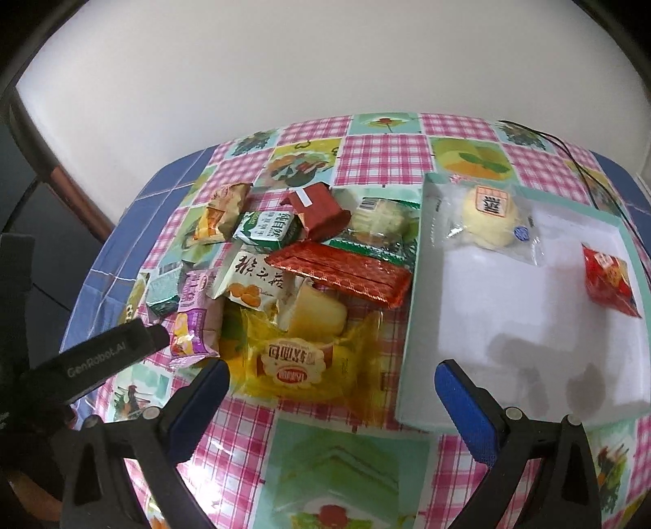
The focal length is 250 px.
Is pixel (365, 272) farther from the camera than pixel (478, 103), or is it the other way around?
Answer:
Pixel (478, 103)
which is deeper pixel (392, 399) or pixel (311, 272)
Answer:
Pixel (311, 272)
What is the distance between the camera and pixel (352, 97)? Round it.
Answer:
About 36 cm
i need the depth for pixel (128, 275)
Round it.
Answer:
About 32 cm
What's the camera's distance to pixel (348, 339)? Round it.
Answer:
About 15 cm
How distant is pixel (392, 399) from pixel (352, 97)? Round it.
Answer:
About 46 cm
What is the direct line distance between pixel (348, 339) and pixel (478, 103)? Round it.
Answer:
About 46 cm
